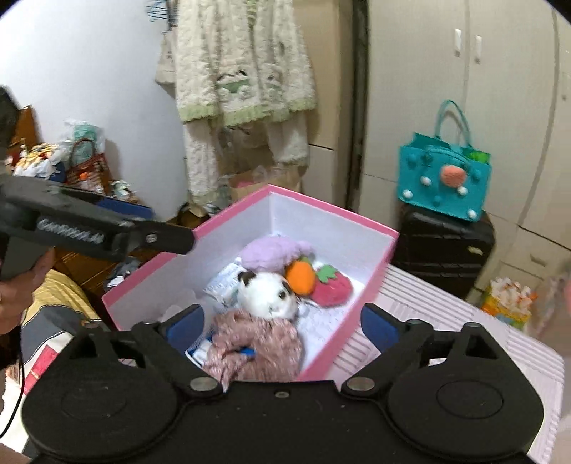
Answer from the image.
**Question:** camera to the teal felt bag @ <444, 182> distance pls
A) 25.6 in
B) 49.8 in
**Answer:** A) 25.6 in

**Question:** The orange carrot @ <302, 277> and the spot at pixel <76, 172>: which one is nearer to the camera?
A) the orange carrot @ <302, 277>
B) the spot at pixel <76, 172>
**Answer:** A) the orange carrot @ <302, 277>

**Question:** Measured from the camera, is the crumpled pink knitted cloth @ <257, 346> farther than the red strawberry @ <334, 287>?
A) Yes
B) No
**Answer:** B) No

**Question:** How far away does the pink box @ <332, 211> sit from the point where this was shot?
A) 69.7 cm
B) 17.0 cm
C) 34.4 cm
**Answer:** C) 34.4 cm

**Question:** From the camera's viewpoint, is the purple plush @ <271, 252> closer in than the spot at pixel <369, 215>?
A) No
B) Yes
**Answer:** B) Yes

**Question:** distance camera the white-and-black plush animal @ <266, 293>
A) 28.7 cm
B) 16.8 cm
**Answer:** A) 28.7 cm

